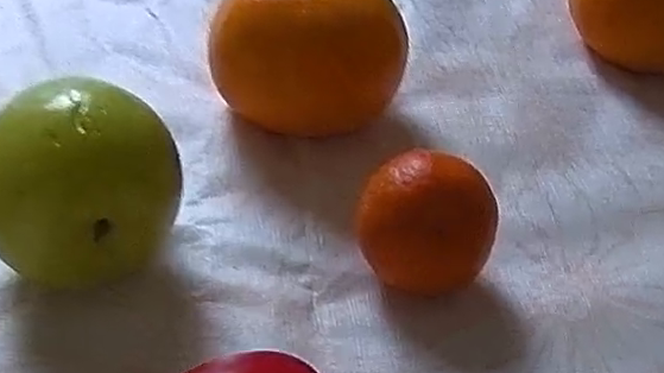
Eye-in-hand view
To sit at the horizontal centre of the frame, the pale cloth near (618, 352) should move left.
If the robot picked up the green apple near (77, 179), it would carry it to the small mandarin near (428, 203) by moving it to the right in the frame.
The green apple near (77, 179) is the target; the vertical direction the pale cloth near (618, 352) needs to travel in the image is up.
The pale cloth near (618, 352) is the target; the vertical direction the small mandarin near (428, 203) needs to travel in the image is down.
